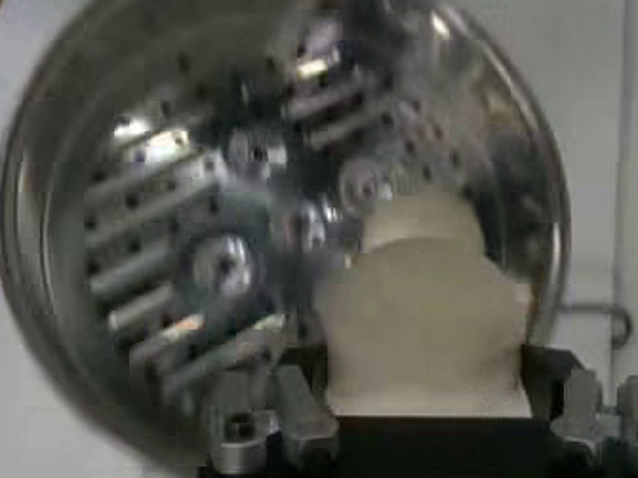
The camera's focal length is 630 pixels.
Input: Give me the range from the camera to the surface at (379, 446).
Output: 15.4 centimeters
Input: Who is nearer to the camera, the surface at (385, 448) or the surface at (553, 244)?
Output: the surface at (385, 448)
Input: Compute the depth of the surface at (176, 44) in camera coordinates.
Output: 38.4 centimeters
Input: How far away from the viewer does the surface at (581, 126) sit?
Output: 61.5 centimeters
